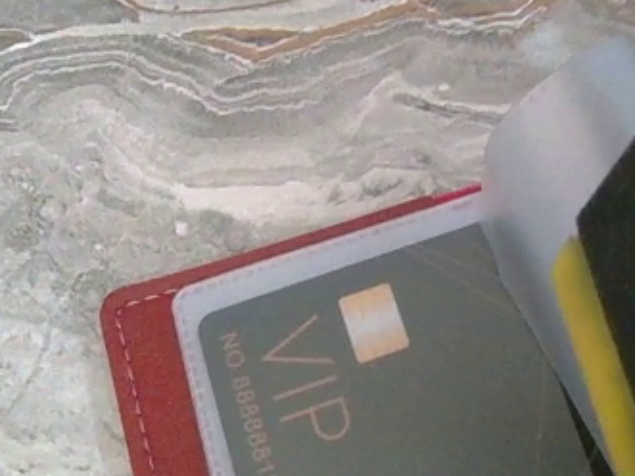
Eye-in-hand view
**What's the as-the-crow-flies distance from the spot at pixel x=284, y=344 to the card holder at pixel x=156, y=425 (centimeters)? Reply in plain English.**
The distance is about 2.4 cm.

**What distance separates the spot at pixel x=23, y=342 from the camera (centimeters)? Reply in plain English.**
It's 13.7 cm away.

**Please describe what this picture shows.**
An open red card holder with stitched edges lies on a grey marbled surface, displaying a grey VIP card in a clear sleeve, with part of a black and yellow object at the right.

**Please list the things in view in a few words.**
Red card holder, grey VIP card, translucent sleeves, marbled surface, black and yellow object

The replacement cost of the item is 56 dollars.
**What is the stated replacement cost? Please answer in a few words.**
56 dollars

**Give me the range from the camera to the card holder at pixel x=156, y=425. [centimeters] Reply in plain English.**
Looks like 12.1 cm.

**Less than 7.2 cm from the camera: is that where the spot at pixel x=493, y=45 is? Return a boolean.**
false

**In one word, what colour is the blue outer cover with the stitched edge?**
Red

